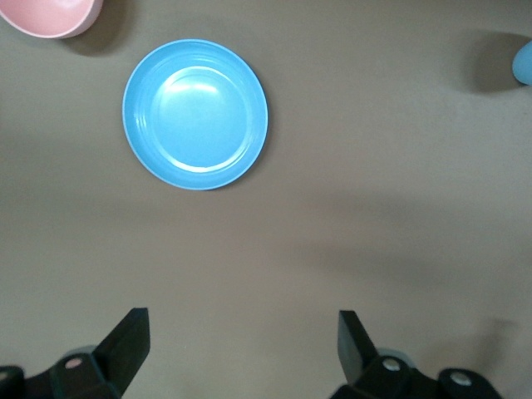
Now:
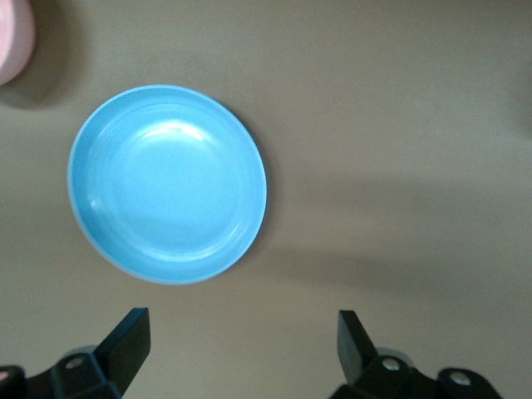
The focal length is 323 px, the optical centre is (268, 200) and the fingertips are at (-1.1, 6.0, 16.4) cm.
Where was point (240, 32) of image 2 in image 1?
[252, 4]
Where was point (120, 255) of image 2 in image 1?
[151, 162]
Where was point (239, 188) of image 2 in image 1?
[247, 120]
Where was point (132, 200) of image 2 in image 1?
[167, 122]
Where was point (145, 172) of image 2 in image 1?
[178, 104]
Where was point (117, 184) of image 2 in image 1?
[157, 110]
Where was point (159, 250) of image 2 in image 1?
[181, 161]
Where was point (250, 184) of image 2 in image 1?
[256, 118]
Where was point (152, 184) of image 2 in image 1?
[183, 113]
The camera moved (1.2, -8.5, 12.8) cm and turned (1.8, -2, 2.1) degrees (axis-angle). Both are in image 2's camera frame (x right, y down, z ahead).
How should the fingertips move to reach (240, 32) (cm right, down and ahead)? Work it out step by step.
Match in image 1: (252, 4)
Lens distortion: small
Without the rotation = (252, 4) rotated by (-1.8, 2, -2.1) degrees = (257, 18)
Shift in x = 257 − 240 = 17 px
Pixels from centre = 257 − 268 = -11 px
Depth = (focal length × move right − pixels from centre × move ahead) / shift = (323 × 1.2 − (-11) × 12.8) / 17 = (387.6 − (-140.8)) / 17 = 528.4 / 17 = 31.1 cm
Right of the camera ≈ -2.7 cm
Down from the camera ≈ -16.4 cm
Offset = (right, down, depth) − fingertips = (-2.7, -16.4, 31.1) − (-1.1, 6.0, 16.4) = (-1.6, -22.4, 14.7) cm
Would the fingertips close on that exact spot? no
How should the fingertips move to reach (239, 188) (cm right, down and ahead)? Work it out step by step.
Match in image 1: (247, 120)
Lens distortion: small
Without the rotation = (247, 120) rotated by (-1.8, 2, -2.1) degrees = (256, 131)
Shift in y = 131 − 188 = -57 px
Pixels from centre = 131 − 200 = -69 px
Depth = (focal length × move down − pixels from centre × move ahead) / shift = (323 × (-8.5) − (-69) × 12.8) / (-57) = (-2745.5 − (-883.2)) / (-57) = -1862.3 / (-57) = 32.7 cm
Right of the camera = (x − centre x) × depth / focal length = (239 − 268) × 32.7 / 323 = -2.9 cm
Down from the camera = (y − centre y) × depth / focal length = (188 − 200) × 32.7 / 323 = -1.2 cm
Offset = (right, down, depth) − fingertips = (-2.9, -1.2, 32.7) − (-1.1, 6.0, 16.4) = (-1.8, -7.2, 16.3) cm
Would the fingertips close on that exact spot? no
